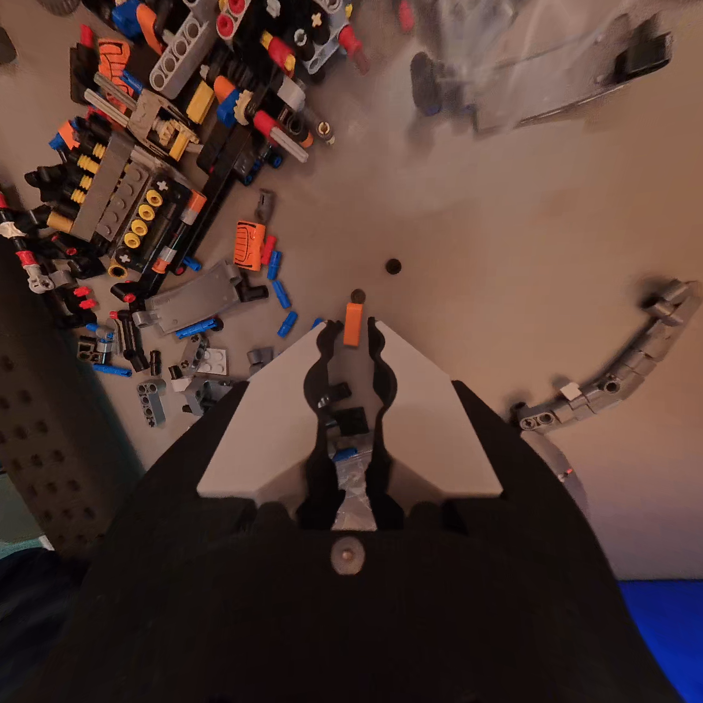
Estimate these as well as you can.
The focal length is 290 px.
| spatial distance the surface at x=642, y=477 to the curved grey assembly seen at x=608, y=385 (cm) | 6.1 |
| depth at the curved grey assembly seen at x=608, y=385 (cm) | 14.9 |
| further back: the surface at x=197, y=443 or the surface at x=642, y=477 | surface at x=642, y=477 |
| depth at the surface at x=414, y=439 (cm) | 7.5 |
